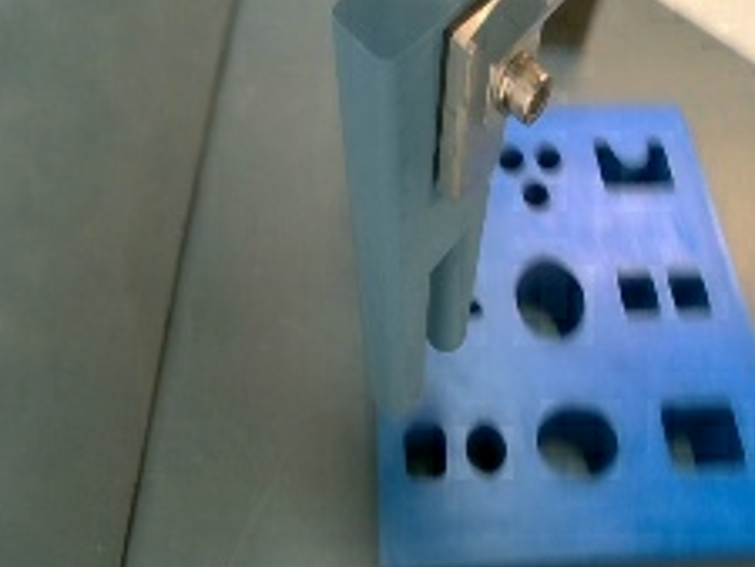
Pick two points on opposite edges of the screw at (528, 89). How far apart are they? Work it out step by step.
Actual span ≈ 1.1 cm
Edge pixels: (499, 75), (547, 99)
Span in pixels = √((547 - 499)² + (99 - 75)²) = 54 px
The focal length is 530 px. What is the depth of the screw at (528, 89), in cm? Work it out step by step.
Depth = focal length · actual span / span in pixels = 530 · 1.1 / 54 = 10.8 cm
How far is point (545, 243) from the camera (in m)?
0.336
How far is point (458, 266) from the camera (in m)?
0.198
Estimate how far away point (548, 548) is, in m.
0.264
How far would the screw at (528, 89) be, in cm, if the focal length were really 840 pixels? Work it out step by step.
Depth = focal length · actual span / span in pixels = 840 · 1.1 / 54 = 17.1 cm
